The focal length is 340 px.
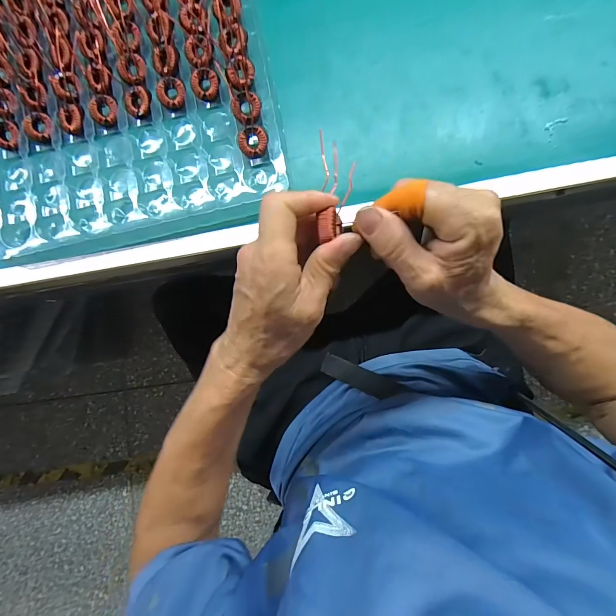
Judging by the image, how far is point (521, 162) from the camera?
305 mm

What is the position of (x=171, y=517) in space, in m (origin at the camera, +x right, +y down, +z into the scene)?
(-0.111, 0.171, 0.275)

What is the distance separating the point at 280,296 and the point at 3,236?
0.307m

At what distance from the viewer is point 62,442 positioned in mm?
1059

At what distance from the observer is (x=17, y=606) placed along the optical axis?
991mm

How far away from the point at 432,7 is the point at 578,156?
196 mm

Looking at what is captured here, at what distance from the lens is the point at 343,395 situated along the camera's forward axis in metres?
0.402

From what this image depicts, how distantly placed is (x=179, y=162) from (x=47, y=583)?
52.64 inches

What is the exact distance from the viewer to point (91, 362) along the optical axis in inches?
39.69

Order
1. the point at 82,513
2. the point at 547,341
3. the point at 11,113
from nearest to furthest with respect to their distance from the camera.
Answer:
1. the point at 547,341
2. the point at 11,113
3. the point at 82,513

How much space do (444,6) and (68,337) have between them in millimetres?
994

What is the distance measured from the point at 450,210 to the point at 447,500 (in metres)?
0.184

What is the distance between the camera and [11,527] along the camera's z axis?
102.8 cm

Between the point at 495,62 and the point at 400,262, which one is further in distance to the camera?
the point at 495,62

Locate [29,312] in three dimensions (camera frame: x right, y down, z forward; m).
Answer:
(-0.599, 0.009, 0.726)

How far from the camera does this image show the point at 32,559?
1.009 metres

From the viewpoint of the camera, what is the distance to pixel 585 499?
0.628 feet

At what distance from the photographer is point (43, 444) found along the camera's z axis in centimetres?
107.5

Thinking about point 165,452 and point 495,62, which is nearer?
point 165,452

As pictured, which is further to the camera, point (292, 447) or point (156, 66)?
point (292, 447)

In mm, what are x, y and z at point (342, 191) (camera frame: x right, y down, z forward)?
(32, -106, 309)

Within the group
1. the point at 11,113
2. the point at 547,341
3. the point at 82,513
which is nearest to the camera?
the point at 547,341

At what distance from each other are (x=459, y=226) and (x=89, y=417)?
1.219m
